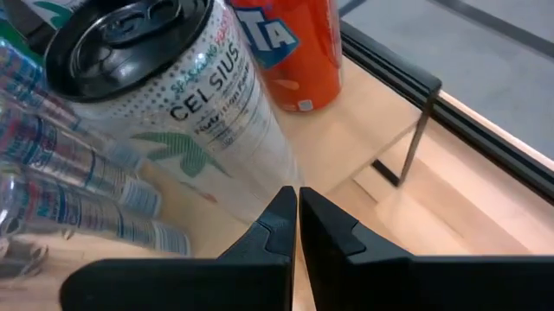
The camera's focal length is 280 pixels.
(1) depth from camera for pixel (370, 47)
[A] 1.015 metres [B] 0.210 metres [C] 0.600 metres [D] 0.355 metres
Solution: B
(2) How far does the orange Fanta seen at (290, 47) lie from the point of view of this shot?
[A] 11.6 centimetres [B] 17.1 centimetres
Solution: B
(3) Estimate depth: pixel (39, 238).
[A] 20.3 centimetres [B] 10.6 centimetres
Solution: B
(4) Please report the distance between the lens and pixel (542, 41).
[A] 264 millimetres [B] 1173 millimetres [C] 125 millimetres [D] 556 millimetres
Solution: B
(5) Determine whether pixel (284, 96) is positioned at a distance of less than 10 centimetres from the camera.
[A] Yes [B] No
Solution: B
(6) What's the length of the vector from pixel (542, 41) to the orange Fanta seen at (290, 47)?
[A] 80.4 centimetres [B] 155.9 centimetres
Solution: B
